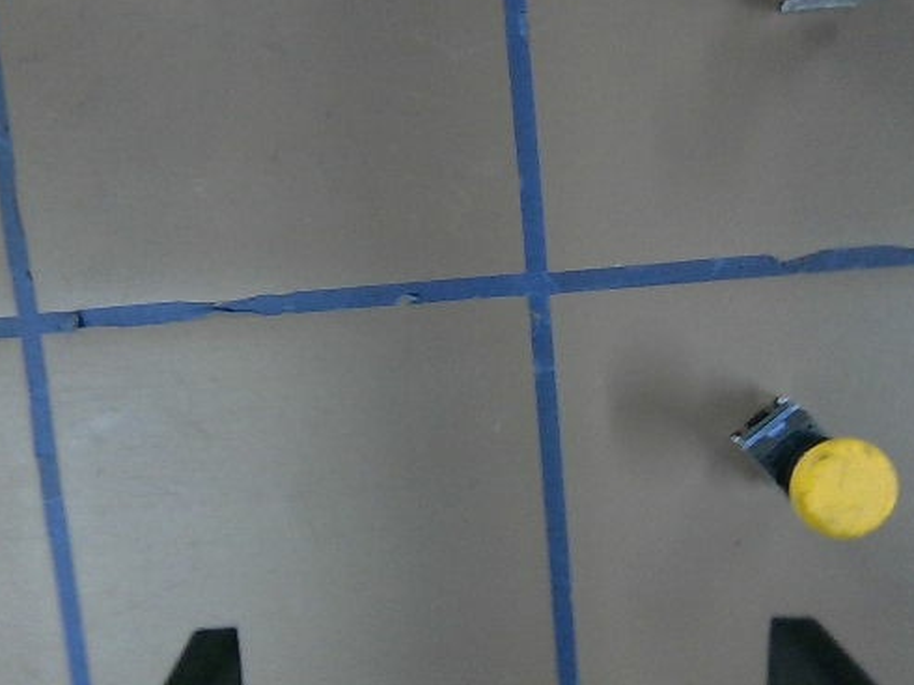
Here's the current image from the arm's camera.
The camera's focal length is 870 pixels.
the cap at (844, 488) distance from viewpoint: 32.0 cm
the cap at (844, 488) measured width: 3.8 cm
